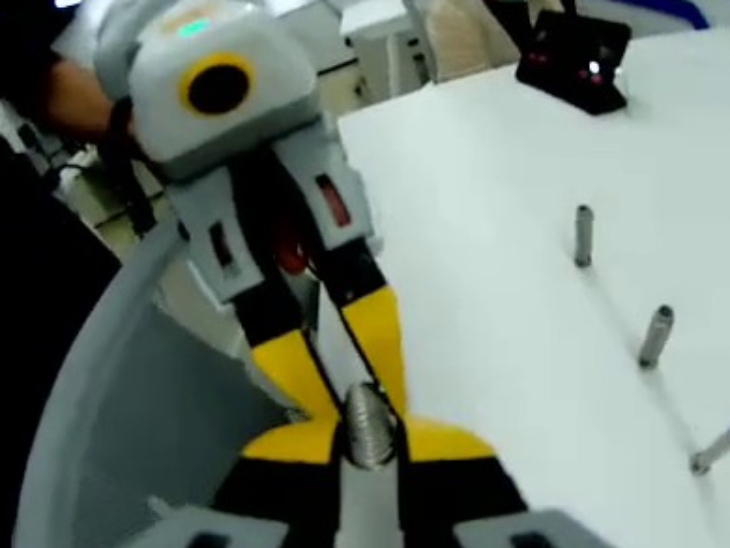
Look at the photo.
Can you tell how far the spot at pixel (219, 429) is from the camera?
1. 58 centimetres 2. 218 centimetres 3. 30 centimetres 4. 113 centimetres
3.
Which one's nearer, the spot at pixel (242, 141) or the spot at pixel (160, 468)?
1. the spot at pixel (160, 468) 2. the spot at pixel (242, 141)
2.
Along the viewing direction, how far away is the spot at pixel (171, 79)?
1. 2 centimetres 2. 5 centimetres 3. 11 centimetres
3.
